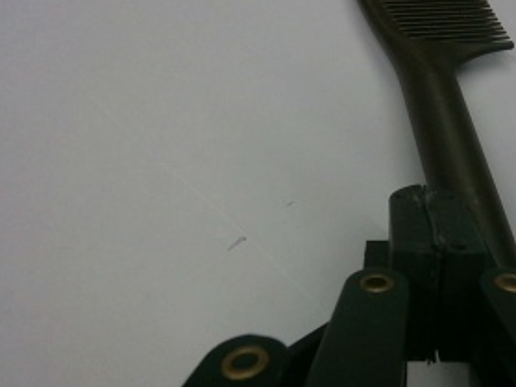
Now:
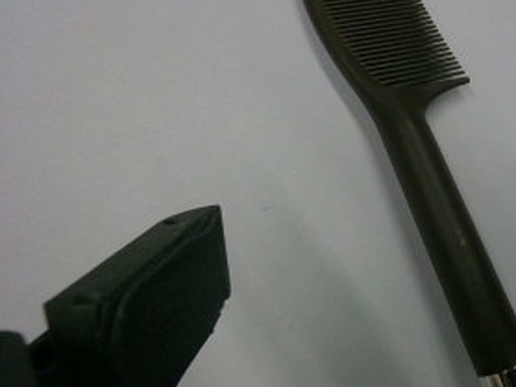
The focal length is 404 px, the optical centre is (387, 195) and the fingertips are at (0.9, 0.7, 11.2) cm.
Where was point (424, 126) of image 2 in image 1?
[450, 80]
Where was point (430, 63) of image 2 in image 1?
[469, 26]
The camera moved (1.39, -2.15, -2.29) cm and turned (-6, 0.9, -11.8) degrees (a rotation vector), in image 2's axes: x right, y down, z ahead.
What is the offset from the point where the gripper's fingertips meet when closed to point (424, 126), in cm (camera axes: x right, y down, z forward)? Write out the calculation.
Match in image 1: (450, 80)
Lens distortion: small
With the camera's turn undone = (450, 80) rotated by (6, -0.9, 11.8) degrees = (473, 49)
Disparity in y = 49 - 126 = -77 px
Pixels from centre = 49 - 195 = -146 px
Depth = (focal length × move down - pixels from centre × move ahead) / disparity = (404 × (-2.15) - (-146) × (-2.29)) / (-77) = (-868.6 - 334.34) / (-77) = -1202.94 / (-77) = 15.6 cm
Right of the camera = (x - centre x) × depth / focal length = (424 - 387) × 15.6 / 404 = 1.4 cm
Down from the camera = (y - centre y) × depth / focal length = (126 - 195) × 15.6 / 404 = -2.7 cm
From the fingertips = (right, down, depth) - fingertips = (1.4, -2.7, 15.6) - (0.9, 0.7, 11.2) = (0.5, -3.4, 4.4) cm
If I closed now, would that point be between the fingertips? no
